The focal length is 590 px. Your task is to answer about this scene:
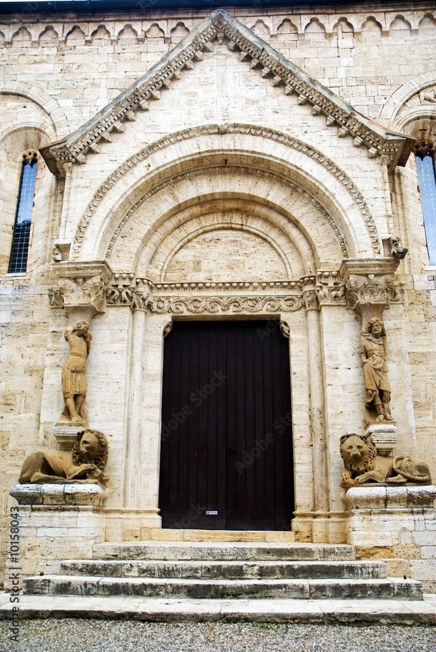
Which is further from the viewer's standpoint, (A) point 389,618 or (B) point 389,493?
(B) point 389,493

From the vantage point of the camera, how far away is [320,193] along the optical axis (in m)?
10.4

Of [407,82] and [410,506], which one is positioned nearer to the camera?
[410,506]

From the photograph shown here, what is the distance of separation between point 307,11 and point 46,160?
20.9 ft

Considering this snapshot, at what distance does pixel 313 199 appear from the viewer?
1074 cm

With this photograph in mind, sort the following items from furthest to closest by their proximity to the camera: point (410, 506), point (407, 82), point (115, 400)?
point (407, 82)
point (115, 400)
point (410, 506)

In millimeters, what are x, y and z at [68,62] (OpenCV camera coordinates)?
(-3152, -5554, 12422)

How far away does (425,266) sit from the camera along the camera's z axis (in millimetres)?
11086

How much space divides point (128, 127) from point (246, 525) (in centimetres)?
741

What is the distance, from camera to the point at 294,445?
995 cm

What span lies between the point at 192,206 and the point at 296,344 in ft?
11.0

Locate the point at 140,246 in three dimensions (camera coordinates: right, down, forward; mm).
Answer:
(-1425, -1467, 10805)

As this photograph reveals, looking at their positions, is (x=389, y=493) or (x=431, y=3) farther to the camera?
(x=431, y=3)

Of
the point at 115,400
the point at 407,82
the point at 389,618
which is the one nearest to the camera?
the point at 389,618

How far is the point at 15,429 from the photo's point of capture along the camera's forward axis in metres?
10.3

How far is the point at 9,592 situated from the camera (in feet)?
24.8

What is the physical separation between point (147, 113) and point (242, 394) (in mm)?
5497

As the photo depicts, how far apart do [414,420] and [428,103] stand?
6.49 m

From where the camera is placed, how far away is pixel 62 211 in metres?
10.5

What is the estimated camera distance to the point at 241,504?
10.0 meters

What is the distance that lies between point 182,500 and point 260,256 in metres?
4.68

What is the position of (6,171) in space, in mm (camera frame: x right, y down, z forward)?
(-4409, -3219, 12281)

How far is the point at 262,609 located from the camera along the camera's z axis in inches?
241
